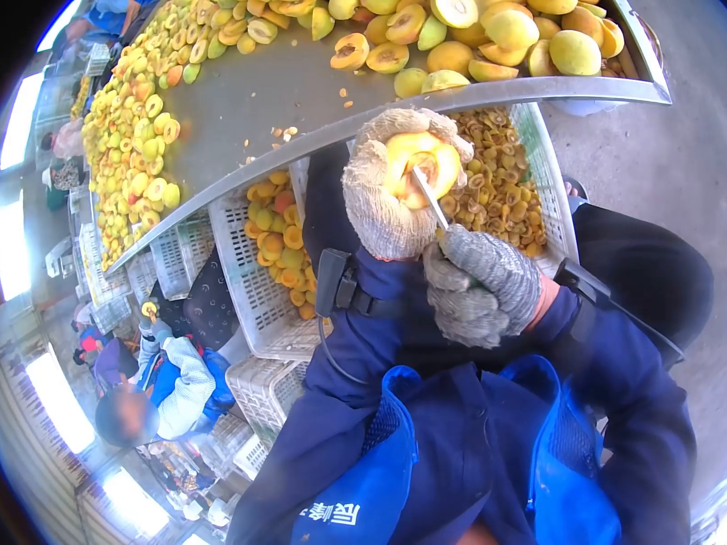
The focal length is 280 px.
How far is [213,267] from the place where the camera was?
2.864 ft

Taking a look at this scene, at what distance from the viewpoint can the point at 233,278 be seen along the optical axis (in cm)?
79.5

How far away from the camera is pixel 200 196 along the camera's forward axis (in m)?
0.479

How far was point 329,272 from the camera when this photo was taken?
294 mm

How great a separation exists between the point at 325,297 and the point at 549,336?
0.237 metres

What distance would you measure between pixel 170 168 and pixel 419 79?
70.9 cm

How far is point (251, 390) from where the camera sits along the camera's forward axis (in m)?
0.815

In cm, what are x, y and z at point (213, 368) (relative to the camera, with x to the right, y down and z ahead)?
(-59.6, 36.3, 93.5)

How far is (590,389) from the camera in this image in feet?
0.687

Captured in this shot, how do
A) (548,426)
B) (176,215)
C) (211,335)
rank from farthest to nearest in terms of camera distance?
(211,335) > (176,215) > (548,426)

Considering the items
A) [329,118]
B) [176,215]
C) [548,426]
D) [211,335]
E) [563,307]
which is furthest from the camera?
[211,335]

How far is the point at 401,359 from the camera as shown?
36.1cm

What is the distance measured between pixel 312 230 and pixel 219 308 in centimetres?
65.1

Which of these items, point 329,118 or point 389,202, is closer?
point 389,202

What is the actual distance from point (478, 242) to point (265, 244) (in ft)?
2.347

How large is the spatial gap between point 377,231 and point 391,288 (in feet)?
0.248

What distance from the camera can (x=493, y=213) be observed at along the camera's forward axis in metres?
0.590

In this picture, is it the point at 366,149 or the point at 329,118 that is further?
the point at 329,118

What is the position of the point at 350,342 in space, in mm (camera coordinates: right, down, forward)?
(-15, 77, 304)

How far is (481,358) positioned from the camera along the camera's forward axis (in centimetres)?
33.8

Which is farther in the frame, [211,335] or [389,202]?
[211,335]

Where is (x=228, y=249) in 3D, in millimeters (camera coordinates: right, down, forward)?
(-418, -73, 788)

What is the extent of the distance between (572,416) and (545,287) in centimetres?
13.6
